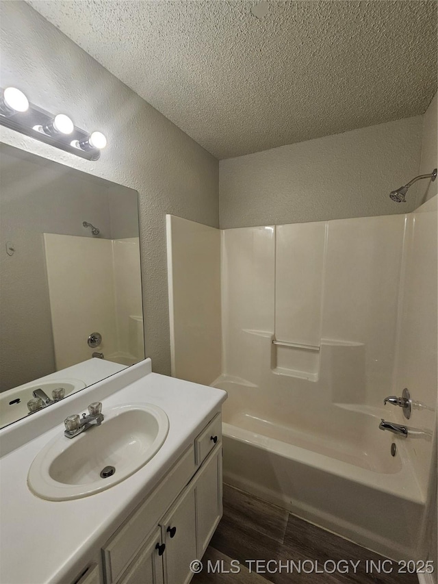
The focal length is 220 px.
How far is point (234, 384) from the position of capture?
211cm

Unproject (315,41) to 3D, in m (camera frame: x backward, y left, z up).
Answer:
(-0.97, -0.42, 1.09)

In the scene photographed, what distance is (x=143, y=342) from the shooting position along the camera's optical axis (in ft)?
4.49

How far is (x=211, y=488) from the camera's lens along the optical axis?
109cm

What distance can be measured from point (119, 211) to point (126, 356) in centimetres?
80

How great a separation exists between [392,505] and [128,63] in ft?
8.24

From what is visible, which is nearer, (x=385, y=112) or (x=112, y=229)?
(x=112, y=229)

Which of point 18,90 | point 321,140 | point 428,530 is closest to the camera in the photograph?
point 18,90

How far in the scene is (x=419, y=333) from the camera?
1.26 m

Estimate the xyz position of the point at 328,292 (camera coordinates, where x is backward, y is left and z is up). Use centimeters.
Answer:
(-177, -86, -1)

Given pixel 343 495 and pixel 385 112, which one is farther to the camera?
pixel 385 112

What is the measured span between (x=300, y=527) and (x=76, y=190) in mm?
2134

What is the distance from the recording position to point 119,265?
4.03 ft

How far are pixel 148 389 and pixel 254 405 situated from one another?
123 cm

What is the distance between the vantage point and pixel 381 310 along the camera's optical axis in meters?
1.63

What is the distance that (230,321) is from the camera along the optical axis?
2.19 m

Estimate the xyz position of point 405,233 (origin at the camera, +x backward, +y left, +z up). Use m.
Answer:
(-1.54, -1.28, 0.40)

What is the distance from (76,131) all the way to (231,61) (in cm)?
80

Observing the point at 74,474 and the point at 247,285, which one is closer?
the point at 74,474

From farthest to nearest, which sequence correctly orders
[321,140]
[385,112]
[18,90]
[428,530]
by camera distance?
[321,140], [385,112], [428,530], [18,90]

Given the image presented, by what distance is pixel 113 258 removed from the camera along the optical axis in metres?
1.20

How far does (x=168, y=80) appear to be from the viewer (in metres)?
1.18

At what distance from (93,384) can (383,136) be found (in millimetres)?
2351
